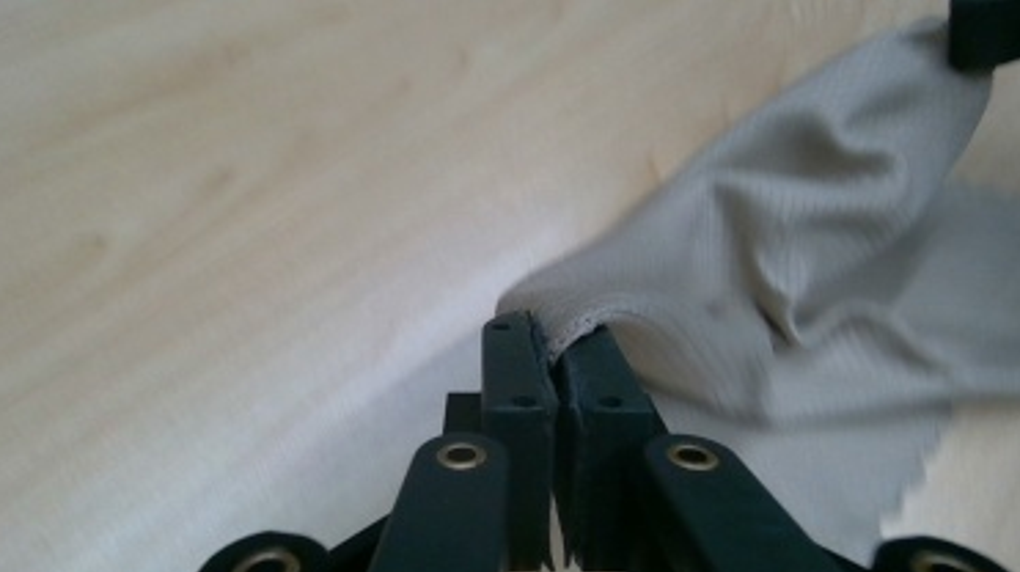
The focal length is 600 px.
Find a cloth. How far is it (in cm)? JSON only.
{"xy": [823, 290], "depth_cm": 20.0}
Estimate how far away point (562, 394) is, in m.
0.093
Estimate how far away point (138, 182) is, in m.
0.215
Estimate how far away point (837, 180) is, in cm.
19.2
